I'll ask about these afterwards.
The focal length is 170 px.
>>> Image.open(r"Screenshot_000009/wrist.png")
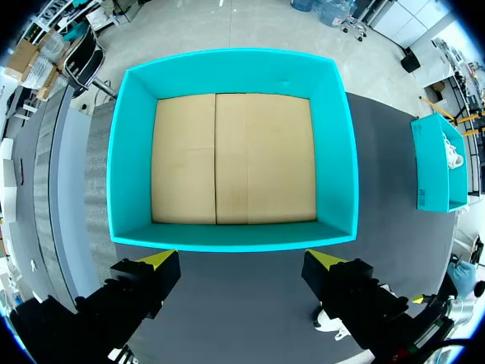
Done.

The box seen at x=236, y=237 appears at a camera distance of 25 cm.
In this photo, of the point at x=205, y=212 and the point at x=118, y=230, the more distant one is the point at x=205, y=212.
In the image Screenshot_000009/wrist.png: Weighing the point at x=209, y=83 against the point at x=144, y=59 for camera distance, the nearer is the point at x=209, y=83.
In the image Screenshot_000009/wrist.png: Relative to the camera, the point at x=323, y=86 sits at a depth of 27 cm.
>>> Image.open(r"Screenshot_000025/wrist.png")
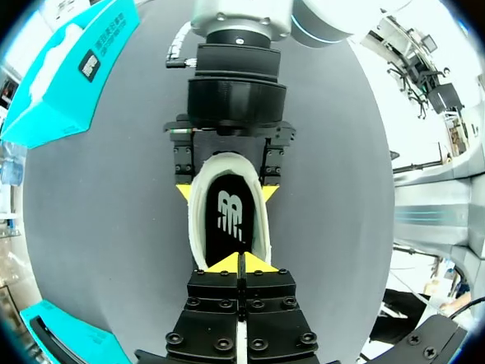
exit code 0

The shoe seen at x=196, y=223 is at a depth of 16 cm.
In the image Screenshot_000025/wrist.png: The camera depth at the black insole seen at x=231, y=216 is 20 cm.
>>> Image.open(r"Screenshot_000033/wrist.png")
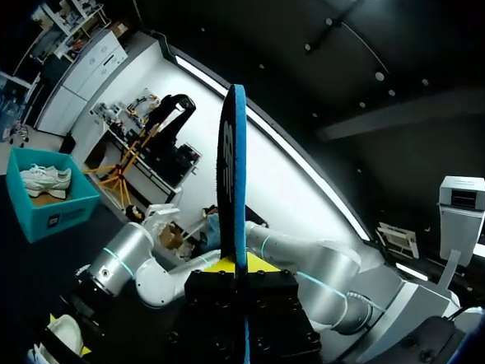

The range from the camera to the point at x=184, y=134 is 291 cm.
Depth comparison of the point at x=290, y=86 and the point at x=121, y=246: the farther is the point at x=290, y=86.
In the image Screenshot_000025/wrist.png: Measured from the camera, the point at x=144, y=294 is 21 cm away.
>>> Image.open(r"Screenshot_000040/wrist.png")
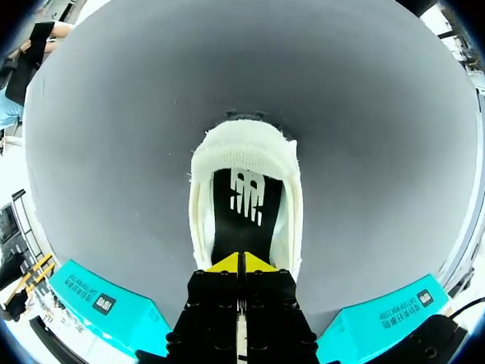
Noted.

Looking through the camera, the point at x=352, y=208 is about 19 cm away.
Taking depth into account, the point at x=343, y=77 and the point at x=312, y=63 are 4 cm apart.
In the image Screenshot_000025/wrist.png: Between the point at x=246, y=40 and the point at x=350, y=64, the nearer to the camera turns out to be the point at x=246, y=40.
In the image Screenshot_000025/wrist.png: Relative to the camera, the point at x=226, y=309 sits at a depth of 6 cm.
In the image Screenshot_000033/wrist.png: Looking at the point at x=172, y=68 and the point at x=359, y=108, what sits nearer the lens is the point at x=359, y=108.
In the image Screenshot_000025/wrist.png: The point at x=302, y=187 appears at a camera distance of 27 cm.
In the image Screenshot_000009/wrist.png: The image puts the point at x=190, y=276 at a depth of 34 cm.
